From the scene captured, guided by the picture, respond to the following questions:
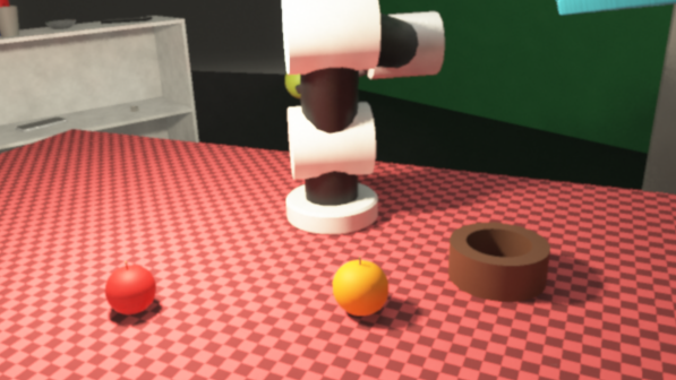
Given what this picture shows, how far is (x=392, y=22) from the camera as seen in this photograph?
89.2 cm

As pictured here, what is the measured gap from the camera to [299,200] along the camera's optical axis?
2.918 ft

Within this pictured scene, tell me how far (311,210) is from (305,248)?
2.50 inches

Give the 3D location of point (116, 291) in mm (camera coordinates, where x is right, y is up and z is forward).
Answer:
(-257, -118, 638)

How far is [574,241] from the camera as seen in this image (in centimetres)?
82.4

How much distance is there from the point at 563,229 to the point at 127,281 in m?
0.609

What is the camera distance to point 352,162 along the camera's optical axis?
834 mm

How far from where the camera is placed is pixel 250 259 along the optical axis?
2.587 ft

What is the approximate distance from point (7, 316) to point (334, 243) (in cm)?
43.9

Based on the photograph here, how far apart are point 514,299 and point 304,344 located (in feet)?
0.830

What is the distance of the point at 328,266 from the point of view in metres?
0.768

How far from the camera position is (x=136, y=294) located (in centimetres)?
64.2

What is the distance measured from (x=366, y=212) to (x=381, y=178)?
219 mm

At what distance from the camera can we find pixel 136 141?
1341 millimetres

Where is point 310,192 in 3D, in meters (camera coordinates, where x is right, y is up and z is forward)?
(-0.043, -0.004, 0.872)

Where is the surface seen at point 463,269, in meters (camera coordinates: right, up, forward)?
(0.148, -0.095, 0.699)

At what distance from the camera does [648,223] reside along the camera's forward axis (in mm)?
873
